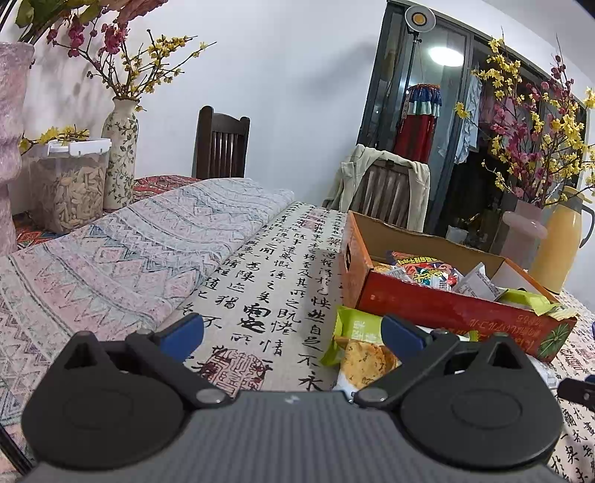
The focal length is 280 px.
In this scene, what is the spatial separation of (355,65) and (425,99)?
2.337 ft

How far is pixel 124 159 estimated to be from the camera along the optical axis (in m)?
0.39

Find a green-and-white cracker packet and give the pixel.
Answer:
[357, 334]

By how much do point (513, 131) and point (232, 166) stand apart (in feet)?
3.52

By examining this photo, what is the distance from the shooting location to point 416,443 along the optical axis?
4.2 centimetres

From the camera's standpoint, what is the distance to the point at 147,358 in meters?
0.07

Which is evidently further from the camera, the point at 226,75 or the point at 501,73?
the point at 226,75

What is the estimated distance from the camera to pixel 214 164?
994 mm

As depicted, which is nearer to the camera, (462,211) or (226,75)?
(226,75)

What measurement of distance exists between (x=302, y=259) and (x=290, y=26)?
165.7cm

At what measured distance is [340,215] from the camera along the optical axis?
71.3 centimetres

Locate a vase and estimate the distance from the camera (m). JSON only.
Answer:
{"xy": [119, 156], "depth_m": 0.383}

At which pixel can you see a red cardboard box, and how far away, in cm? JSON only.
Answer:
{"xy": [446, 305], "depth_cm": 21.9}

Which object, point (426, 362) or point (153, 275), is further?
point (153, 275)

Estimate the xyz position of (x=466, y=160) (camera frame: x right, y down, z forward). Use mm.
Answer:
(1873, -941, 2493)

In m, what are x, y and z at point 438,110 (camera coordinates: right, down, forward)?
(0.858, -0.812, 1.343)

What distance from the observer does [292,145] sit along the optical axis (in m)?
1.86

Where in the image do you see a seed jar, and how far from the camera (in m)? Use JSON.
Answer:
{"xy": [71, 186], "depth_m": 0.279}

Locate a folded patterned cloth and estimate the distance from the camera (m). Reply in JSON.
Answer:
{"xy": [130, 253], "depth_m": 0.288}

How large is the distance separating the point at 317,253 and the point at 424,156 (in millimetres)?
1351

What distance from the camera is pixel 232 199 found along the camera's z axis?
0.56 metres

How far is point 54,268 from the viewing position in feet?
0.67
